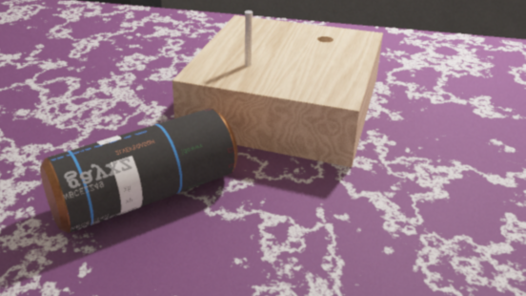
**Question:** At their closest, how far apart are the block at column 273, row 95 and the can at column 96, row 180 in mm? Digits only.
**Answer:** 20

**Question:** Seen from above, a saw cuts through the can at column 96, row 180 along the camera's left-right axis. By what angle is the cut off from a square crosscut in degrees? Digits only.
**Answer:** 55

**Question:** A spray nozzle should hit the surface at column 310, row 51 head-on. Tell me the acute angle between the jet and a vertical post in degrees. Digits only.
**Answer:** 0

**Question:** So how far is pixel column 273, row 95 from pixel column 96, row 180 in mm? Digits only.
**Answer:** 155

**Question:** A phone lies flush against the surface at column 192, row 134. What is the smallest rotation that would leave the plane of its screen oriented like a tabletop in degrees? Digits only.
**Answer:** 29

